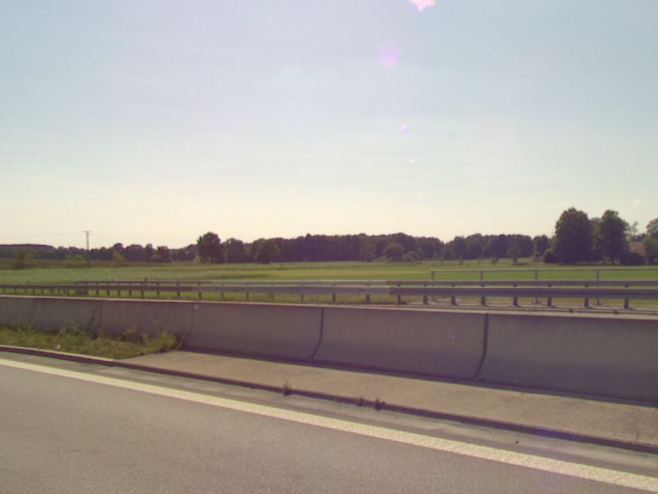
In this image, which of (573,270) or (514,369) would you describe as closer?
(514,369)

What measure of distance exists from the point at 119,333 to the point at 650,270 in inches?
590

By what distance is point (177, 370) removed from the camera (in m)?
11.5

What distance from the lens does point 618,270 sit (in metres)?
22.6

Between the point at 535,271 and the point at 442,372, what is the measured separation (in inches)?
653

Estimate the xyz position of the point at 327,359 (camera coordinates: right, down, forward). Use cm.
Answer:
(0, 155, 1088)

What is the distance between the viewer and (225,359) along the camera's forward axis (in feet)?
40.1

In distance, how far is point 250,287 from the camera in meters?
35.5

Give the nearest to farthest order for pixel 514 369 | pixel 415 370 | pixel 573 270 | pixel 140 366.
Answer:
pixel 514 369, pixel 415 370, pixel 140 366, pixel 573 270

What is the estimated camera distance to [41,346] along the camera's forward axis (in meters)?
16.0

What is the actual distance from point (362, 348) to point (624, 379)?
3.98 meters

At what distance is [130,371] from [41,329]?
7277 millimetres

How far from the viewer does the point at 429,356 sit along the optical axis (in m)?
9.58

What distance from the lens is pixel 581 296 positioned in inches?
878

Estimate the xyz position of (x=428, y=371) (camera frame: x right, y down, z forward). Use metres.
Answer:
(1.25, 1.50, 9.41)

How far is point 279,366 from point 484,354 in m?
3.39

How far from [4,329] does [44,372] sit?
7948 millimetres

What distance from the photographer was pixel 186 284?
39.6m

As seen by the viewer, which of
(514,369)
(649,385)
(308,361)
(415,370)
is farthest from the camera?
(308,361)

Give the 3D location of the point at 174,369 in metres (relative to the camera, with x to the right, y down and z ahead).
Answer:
(-2.21, 1.73, 11.54)

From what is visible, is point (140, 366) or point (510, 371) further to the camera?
point (140, 366)

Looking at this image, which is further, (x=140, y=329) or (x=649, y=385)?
(x=140, y=329)

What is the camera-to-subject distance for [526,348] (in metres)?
8.58
